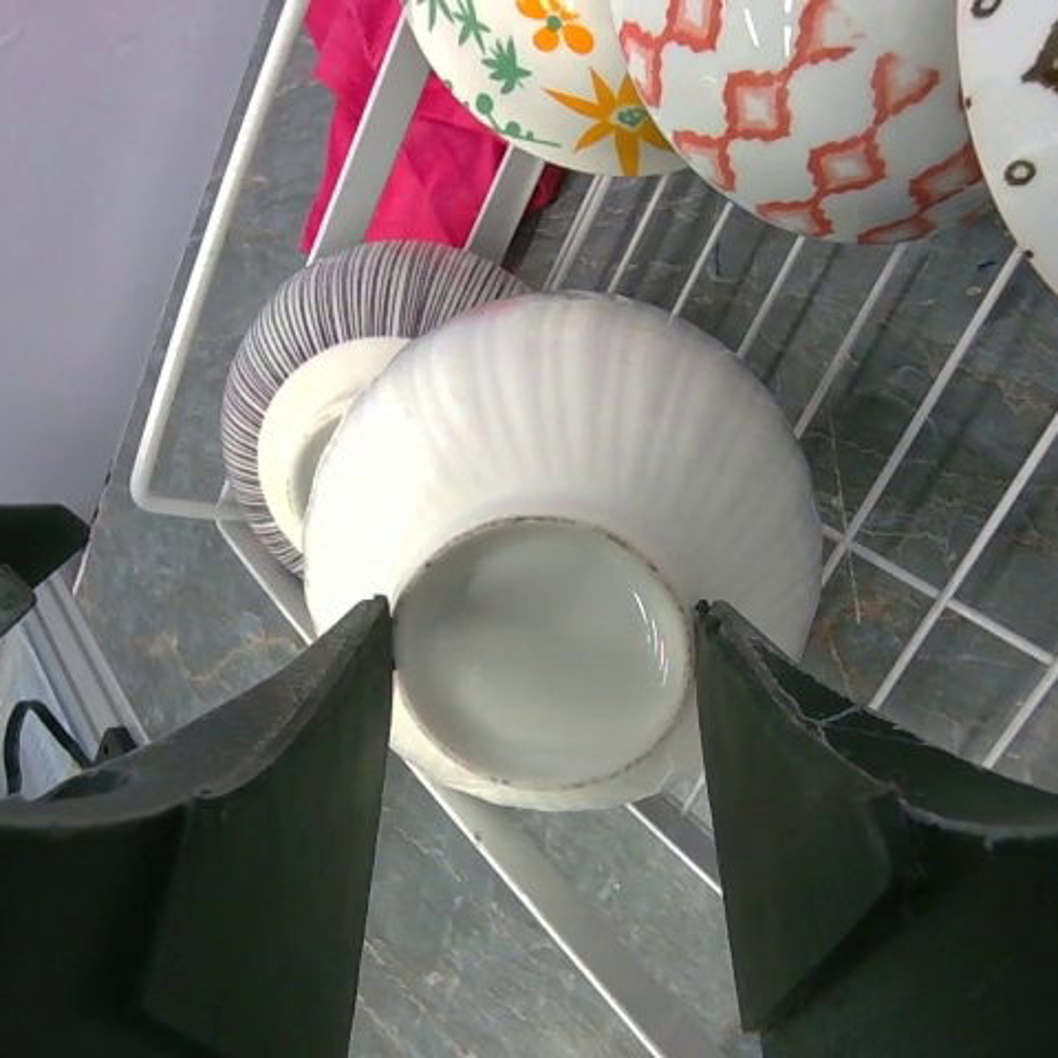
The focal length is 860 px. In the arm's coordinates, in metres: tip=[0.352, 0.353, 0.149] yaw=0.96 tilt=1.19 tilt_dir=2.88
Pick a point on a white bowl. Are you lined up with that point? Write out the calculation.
White bowl: at (565, 468)
Going straight down, the gripper lands at: (546, 628)
Gap right in the picture ≈ 0.007 m
Gap up in the picture ≈ 0.027 m
Picture right, in the arm's axes = (cos(yaw), sin(yaw)) = (cos(0.96), sin(0.96)) = (0.574, 0.819)
Picture up, in the arm's axes = (-sin(yaw), cos(yaw)) = (-0.819, 0.574)
Move = gap right × picture right + gap up × picture up = 0.007 × (0.574, 0.819) + 0.027 × (-0.819, 0.574) = (-0.018, 0.021) m
New position = tip + move = (0.352, 0.353) + (-0.018, 0.021) = (0.334, 0.374) m
Distance to move = √((-0.018)² + 0.021²) = 0.028 m
Lined up (within 0.02 m)? 0.028 ≥ 0.02, so no
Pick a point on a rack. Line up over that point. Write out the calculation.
Rack: at (657, 1019)
Going straight down, the gripper lands at: (546, 628)
Gap right in the picture ≈ 0.002 m
Gap up in the picture ≈ -0.072 m
Picture right, in the arm's axes = (cos(yaw), sin(yaw)) = (cos(0.96), sin(0.96)) = (0.574, 0.819)
Picture up, in the arm's axes = (-sin(yaw), cos(yaw)) = (-0.819, 0.574)
Move = gap right × picture right + gap up × picture up = 0.002 × (0.574, 0.819) + (-0.072) × (-0.819, 0.574) = (0.060, -0.040) m
New position = tip + move = (0.352, 0.353) + (0.060, -0.040) = (0.412, 0.313) m
Distance to move = √(0.060² + (-0.040)²) = 0.072 m
Already lined up (within 0.02 m)? 0.072 ≥ 0.02, so no
